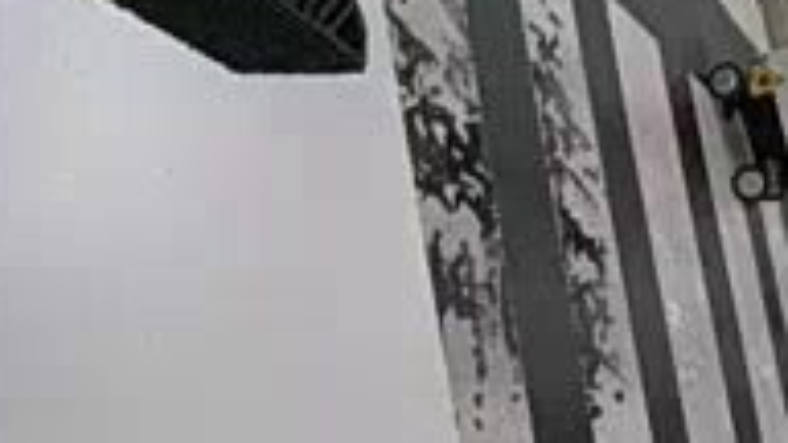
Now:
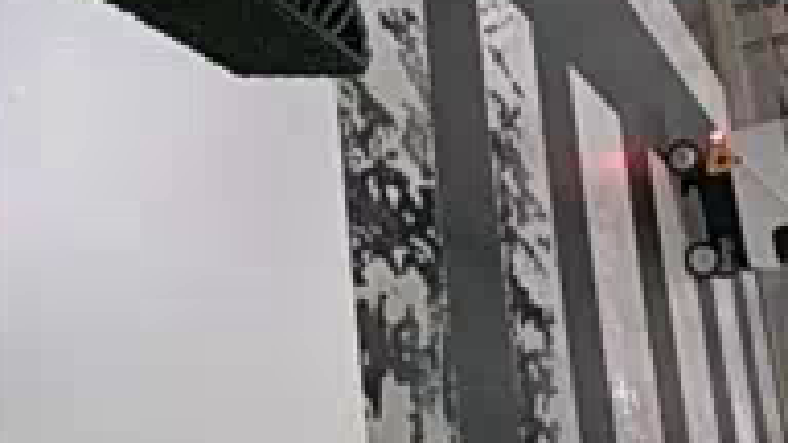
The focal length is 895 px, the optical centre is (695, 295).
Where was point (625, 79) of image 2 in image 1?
[662, 4]
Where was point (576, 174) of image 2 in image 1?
[618, 102]
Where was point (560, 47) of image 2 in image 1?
out of view
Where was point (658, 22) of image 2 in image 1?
out of view
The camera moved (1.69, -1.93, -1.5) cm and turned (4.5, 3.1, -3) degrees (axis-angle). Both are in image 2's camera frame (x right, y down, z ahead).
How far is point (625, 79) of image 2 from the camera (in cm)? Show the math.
In image 1: (662, 4)
Lens distortion: small
Corrected for the turn = (662, 4) rotated by (-4.5, -3.1, 3) degrees = (628, 77)
Shift in x = 628 − 625 = 3 px, too small to triangulate
Depth ≈ 428.4 cm
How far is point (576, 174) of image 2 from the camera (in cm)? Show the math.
In image 1: (618, 102)
Lens distortion: small
Corrected for the turn = (618, 102) rotated by (-4.5, -3.1, 3) degrees = (579, 169)
Shift in y = 169 − 174 = -5 px, too small to triangulate
Depth ≈ 332.6 cm
